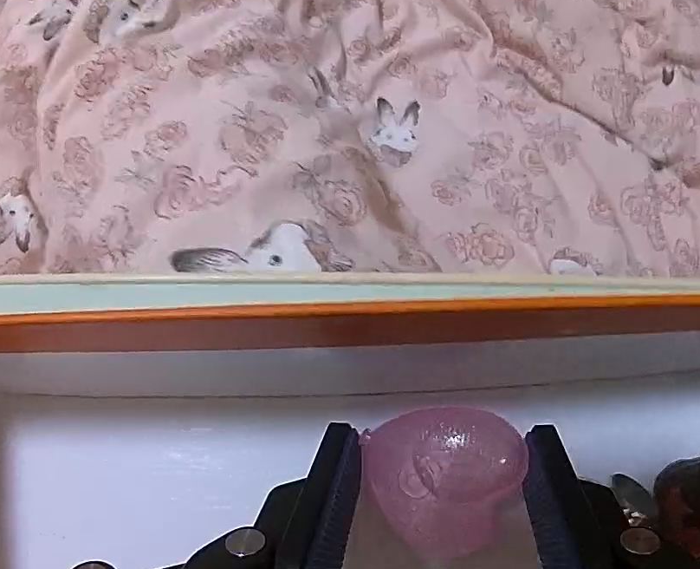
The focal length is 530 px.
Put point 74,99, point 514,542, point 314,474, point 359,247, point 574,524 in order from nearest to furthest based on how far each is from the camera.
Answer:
point 574,524 → point 314,474 → point 514,542 → point 359,247 → point 74,99

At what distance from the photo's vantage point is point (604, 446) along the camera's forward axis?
0.13 metres

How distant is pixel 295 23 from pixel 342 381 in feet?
1.30

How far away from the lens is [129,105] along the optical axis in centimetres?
30.3

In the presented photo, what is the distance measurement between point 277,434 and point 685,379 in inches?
4.68

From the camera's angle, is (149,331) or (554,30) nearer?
(149,331)

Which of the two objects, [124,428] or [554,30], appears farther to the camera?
[554,30]

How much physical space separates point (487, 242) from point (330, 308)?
35.2 cm

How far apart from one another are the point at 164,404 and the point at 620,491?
12.0cm

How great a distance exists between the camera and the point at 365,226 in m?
0.26

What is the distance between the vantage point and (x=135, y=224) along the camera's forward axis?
0.864 feet

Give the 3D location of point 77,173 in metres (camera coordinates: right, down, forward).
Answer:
(-0.172, -0.069, 0.298)

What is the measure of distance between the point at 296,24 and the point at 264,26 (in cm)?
7.7

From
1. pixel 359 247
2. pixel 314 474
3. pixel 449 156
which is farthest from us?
pixel 449 156

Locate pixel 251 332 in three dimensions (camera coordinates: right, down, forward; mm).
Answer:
(-16, 8, 85)

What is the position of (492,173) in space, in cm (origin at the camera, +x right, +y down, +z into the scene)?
(11.8, -9.4, 43.3)

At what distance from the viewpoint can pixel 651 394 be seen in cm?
13.4

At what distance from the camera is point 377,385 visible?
0.12 metres

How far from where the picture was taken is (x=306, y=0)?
0.45 metres

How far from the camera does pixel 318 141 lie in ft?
0.95

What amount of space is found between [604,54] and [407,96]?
19.8 cm

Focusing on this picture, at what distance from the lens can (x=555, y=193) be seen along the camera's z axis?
1.381 feet

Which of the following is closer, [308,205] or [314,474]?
[314,474]
